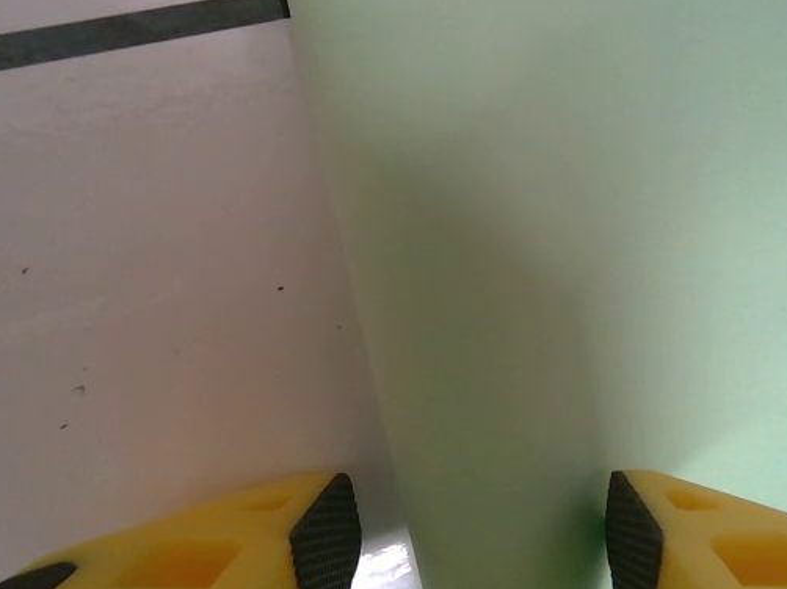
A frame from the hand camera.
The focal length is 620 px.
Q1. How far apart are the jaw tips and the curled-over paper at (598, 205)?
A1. 1.9 inches

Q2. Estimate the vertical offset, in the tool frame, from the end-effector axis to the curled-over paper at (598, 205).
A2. 1.5 inches up

